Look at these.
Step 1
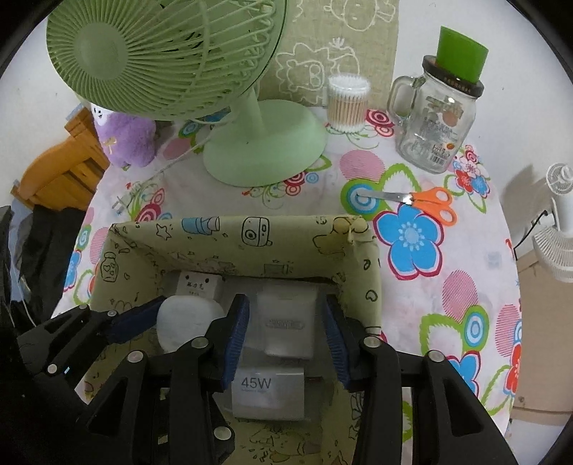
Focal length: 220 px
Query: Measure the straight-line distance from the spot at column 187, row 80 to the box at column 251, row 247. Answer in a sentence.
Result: The distance of the spot at column 187, row 80 from the box at column 251, row 247 is about 11.4 cm.
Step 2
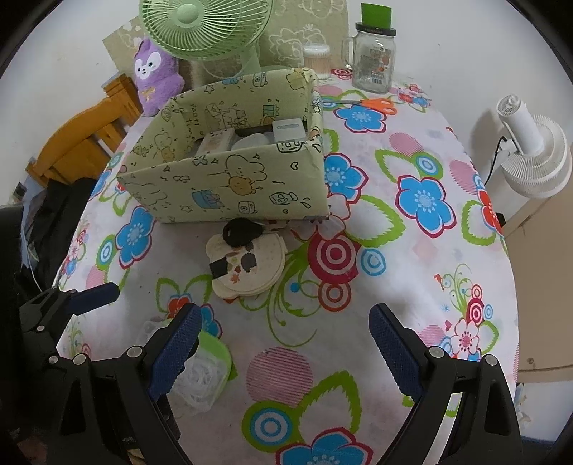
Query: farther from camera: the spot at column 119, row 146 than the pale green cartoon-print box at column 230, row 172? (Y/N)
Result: Y
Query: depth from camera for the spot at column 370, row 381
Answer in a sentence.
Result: The spot at column 370, row 381 lies at roughly 15.2 cm from the camera.
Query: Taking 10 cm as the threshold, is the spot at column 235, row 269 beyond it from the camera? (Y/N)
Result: Y
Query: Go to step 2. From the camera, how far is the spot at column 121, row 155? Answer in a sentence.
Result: The range from the camera to the spot at column 121, row 155 is 36.0 cm.
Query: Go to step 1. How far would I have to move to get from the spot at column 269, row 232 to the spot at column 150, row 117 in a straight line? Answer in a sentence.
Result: The distance separating the spot at column 269, row 232 and the spot at column 150, row 117 is roughly 14.8 cm.
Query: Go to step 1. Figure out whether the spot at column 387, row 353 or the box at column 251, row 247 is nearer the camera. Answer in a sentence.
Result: Between the spot at column 387, row 353 and the box at column 251, row 247, the nearer to the camera turns out to be the spot at column 387, row 353.
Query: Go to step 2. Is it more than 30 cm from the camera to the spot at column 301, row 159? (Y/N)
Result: N
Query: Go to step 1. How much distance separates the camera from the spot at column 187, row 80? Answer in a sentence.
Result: In camera coordinates, the spot at column 187, row 80 has a depth of 9.6 cm.
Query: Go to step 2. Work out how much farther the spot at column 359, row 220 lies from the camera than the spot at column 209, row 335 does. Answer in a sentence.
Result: The depth of the spot at column 359, row 220 minus the depth of the spot at column 209, row 335 comes out to 3.3 cm.
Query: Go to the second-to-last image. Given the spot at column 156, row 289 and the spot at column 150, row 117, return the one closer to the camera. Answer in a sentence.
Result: Looking at the spot at column 156, row 289 and the spot at column 150, row 117, the camera sits closer to the spot at column 150, row 117.
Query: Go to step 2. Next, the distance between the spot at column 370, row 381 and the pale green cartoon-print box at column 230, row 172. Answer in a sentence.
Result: The 3D distance between the spot at column 370, row 381 and the pale green cartoon-print box at column 230, row 172 comes to 20.5 cm.
